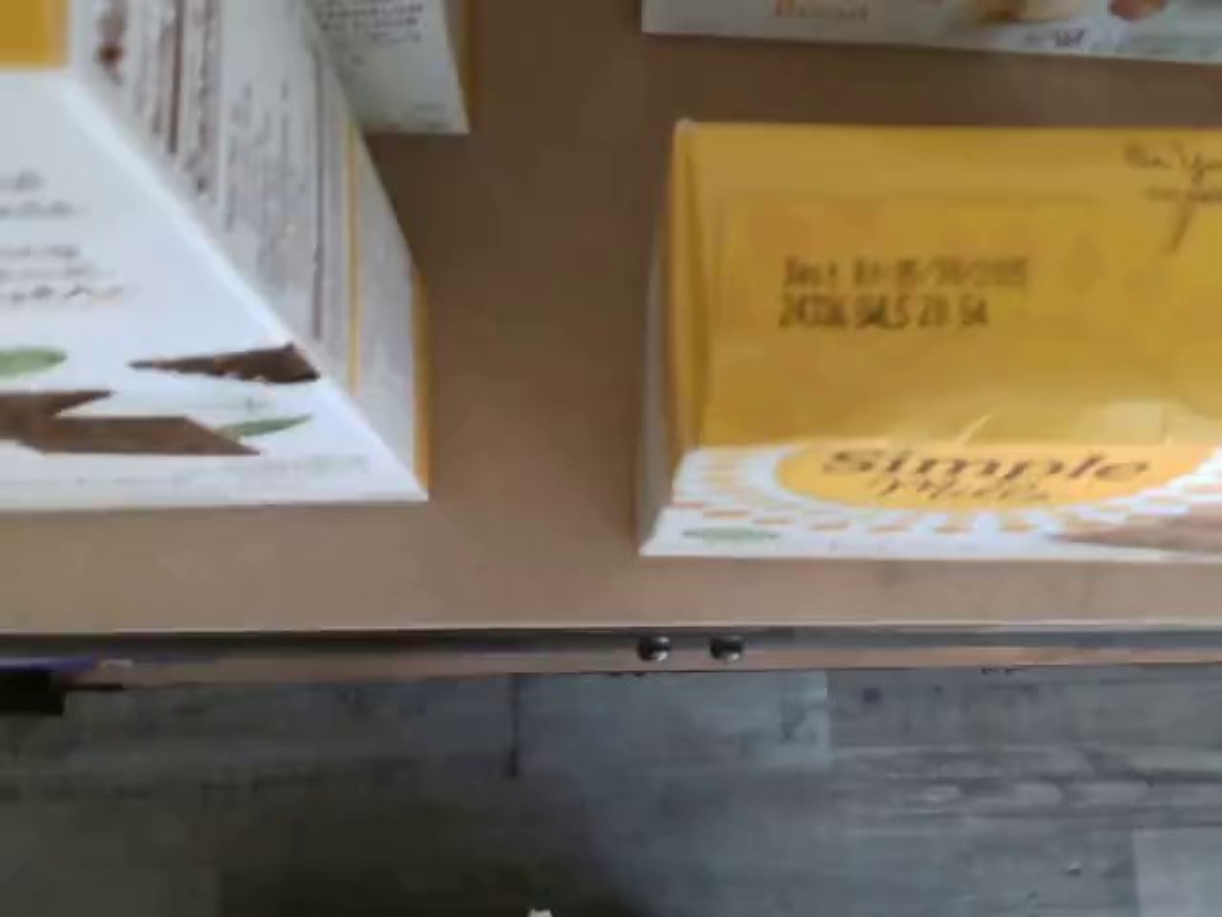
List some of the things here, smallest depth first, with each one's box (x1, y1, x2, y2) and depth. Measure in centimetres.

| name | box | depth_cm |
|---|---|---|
| white food box | [0, 0, 426, 510] | 13.0 |
| yellow cracker box | [642, 124, 1222, 560] | 14.7 |
| white food box | [309, 0, 470, 134] | 26.3 |

